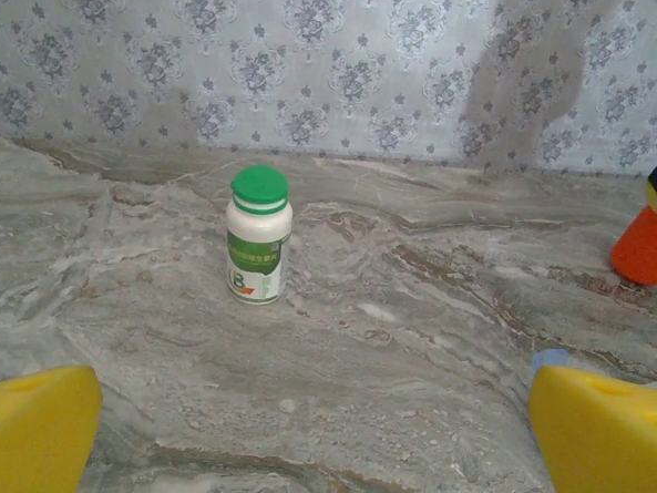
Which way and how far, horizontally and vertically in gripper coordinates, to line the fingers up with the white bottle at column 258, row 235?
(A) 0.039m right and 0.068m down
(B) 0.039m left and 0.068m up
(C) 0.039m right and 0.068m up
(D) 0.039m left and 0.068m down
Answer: (D) 0.039m left and 0.068m down
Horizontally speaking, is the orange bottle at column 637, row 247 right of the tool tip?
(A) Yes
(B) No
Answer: (A) Yes
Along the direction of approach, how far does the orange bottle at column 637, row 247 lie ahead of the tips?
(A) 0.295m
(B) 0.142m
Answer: (A) 0.295m
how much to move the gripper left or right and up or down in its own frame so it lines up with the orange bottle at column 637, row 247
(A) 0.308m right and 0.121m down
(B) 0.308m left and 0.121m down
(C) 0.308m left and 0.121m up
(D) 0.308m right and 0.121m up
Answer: (A) 0.308m right and 0.121m down
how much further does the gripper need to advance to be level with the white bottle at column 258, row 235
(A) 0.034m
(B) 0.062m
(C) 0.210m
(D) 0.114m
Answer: (C) 0.210m
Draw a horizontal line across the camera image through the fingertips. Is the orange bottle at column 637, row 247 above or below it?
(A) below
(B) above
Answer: (B) above
